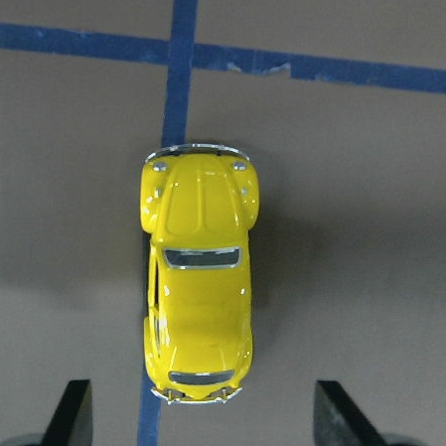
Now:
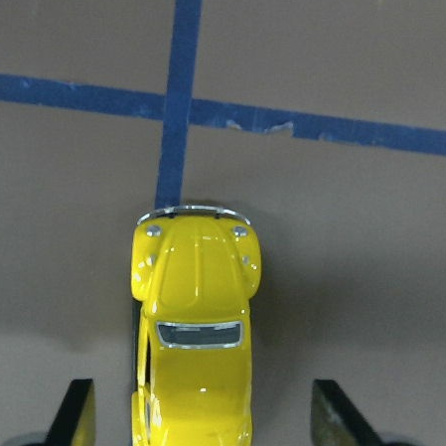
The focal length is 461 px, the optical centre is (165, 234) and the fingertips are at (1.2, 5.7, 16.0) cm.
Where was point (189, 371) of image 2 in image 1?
[193, 290]
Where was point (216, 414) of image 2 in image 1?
[217, 327]
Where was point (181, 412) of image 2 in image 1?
[186, 326]
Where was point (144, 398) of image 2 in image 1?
[154, 318]
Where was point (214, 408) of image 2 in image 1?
[215, 322]
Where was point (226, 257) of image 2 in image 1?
[227, 190]
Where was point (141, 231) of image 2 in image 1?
[148, 168]
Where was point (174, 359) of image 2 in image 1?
[179, 279]
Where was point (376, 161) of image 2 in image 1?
[370, 100]
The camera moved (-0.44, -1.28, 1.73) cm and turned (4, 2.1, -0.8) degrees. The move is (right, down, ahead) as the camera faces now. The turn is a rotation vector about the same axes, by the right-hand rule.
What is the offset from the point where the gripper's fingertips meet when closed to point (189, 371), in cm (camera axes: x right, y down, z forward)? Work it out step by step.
Same point in image 1: (193, 290)
Lens distortion: small
With the camera's turn undone = (193, 290) rotated by (-4, -2.1, 0.8) degrees = (175, 323)
Disparity in y = 323 - 371 = -48 px
Pixels from centre = 323 - 234 = 89 px
Depth = (focal length * move down - pixels from centre * move ahead) / disparity = (461 * (-1.28) - 89 * 1.73) / (-48) = (-590.08 - 153.97) / (-48) = -744.05 / (-48) = 15.5 cm
Right of the camera = (x - centre x) * depth / focal length = (189 - 165) * 15.5 / 461 = 0.8 cm
Down from the camera = (y - centre y) * depth / focal length = (371 - 234) * 15.5 / 461 = 4.6 cm
From the fingertips = (right, down, depth) - fingertips = (0.8, 4.6, 15.5) - (1.2, 5.7, 16.0) = (-0.4, -1.1, -0.5) cm
Is that point where the fingertips would close? maybe
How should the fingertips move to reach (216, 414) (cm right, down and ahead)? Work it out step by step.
Same point in image 1: (217, 327)
Lens distortion: small
With the camera's turn undone = (217, 327) rotated by (-4, -2.1, 0.8) degrees = (199, 361)
Disparity in y = 361 - 414 = -53 px
Pixels from centre = 361 - 234 = 127 px
Depth = (focal length * move down - pixels from centre * move ahead) / disparity = (461 * (-1.28) - 127 * 1.73) / (-53) = (-590.08 - 219.71) / (-53) = -809.79 / (-53) = 15.3 cm
Right of the camera = (x - centre x) * depth / focal length = (216 - 165) * 15.3 / 461 = 1.7 cm
Down from the camera = (y - centre y) * depth / focal length = (414 - 234) * 15.3 / 461 = 6.0 cm
From the fingertips = (right, down, depth) - fingertips = (1.7, 6.0, 15.3) - (1.2, 5.7, 16.0) = (0.5, 0.3, -0.7) cm
Is that point where the fingertips would close? yes
